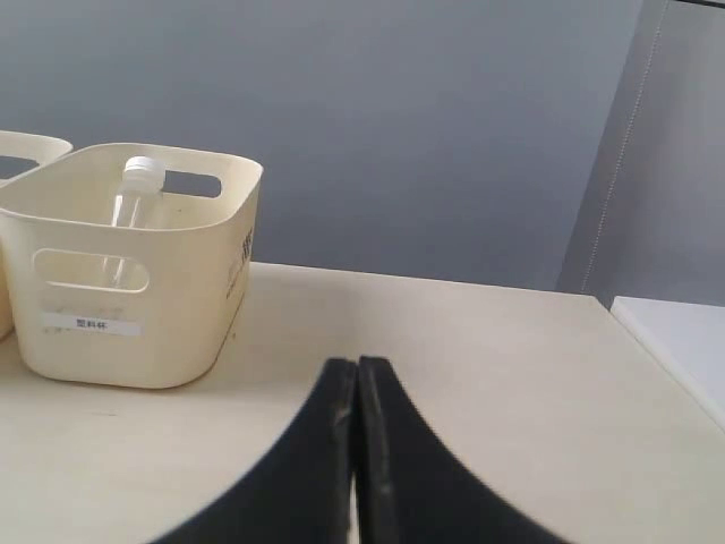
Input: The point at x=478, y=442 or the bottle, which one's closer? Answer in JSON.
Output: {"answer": "point at x=478, y=442"}
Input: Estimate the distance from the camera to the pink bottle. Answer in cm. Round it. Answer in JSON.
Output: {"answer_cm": null}
